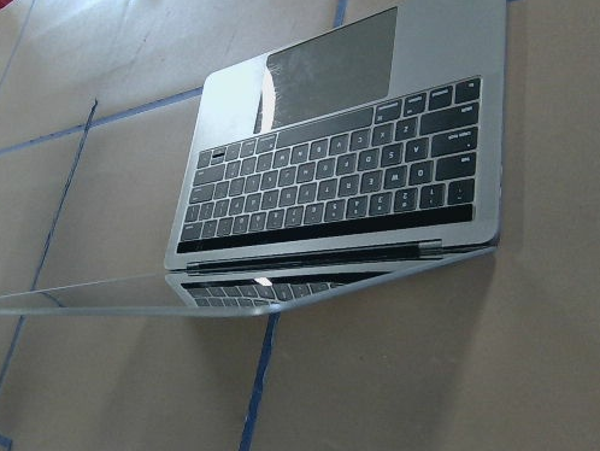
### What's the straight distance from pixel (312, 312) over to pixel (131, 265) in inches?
Approx. 9.5 inches.

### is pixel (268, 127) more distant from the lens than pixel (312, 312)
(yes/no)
Yes.

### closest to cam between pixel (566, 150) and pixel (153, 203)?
Pixel (566, 150).

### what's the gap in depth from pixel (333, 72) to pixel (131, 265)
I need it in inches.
Approx. 3.5 inches.

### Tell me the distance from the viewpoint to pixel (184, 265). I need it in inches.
Approx. 19.5 inches.

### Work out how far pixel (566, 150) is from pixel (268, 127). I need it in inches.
Approx. 9.9 inches.

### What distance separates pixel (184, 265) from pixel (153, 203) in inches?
Approx. 4.5 inches.

